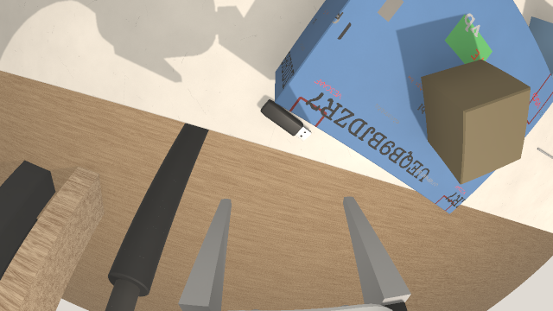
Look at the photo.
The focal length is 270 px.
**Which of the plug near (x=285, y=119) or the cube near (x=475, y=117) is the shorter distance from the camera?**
the cube

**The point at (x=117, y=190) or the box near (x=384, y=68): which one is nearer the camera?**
the box near (x=384, y=68)

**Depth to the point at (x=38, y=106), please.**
around 1.18 meters

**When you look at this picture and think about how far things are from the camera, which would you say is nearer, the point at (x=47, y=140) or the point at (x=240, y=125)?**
the point at (x=240, y=125)

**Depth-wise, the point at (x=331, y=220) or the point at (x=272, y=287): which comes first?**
the point at (x=331, y=220)

